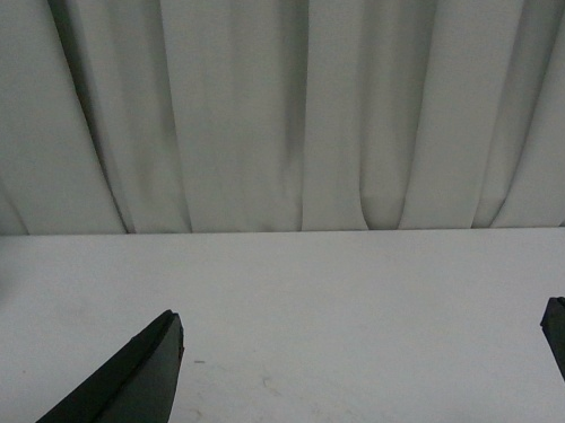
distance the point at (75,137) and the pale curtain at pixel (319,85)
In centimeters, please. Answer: 28.0cm.
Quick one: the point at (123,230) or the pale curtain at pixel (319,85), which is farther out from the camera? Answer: The point at (123,230).
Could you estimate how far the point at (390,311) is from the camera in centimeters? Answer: 46.7cm.
